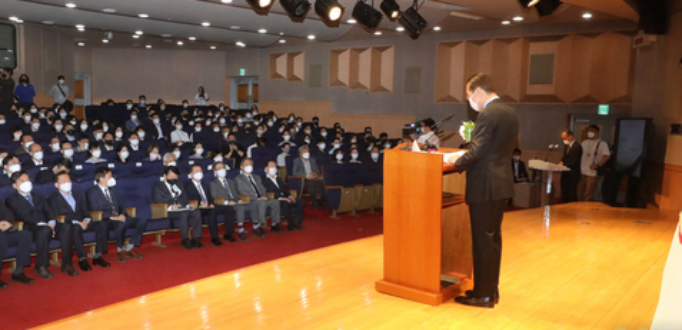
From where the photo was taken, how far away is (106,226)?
5.82 meters

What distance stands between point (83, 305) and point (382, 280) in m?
2.71

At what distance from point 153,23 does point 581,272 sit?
38.6 ft

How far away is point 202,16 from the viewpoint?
12014 mm

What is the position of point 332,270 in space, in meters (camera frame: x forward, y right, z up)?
(4.50, -0.08, -0.89)

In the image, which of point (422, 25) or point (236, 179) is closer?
point (236, 179)

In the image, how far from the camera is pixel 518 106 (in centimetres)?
1348

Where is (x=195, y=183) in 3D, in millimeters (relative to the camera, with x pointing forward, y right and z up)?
(7121, -2006, -251)

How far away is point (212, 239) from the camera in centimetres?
682

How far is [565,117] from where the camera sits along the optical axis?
12859mm

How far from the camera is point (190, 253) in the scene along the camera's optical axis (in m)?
6.36

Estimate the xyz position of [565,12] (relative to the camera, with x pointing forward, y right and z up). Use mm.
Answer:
(10801, 4547, 3123)

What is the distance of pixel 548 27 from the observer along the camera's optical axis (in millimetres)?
12734

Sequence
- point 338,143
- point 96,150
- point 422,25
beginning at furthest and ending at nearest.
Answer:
point 338,143, point 422,25, point 96,150

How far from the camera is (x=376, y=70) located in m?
16.4

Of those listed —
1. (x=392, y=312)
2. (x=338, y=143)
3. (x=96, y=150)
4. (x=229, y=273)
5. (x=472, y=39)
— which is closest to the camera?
(x=392, y=312)

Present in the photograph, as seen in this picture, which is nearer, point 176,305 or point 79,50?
point 176,305

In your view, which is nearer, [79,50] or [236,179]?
[236,179]

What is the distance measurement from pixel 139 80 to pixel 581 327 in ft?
64.4

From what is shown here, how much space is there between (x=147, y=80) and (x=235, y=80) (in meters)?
3.43

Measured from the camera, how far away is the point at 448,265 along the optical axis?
4.06 meters

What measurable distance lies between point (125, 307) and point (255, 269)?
1.20m

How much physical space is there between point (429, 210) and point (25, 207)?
4.37 meters
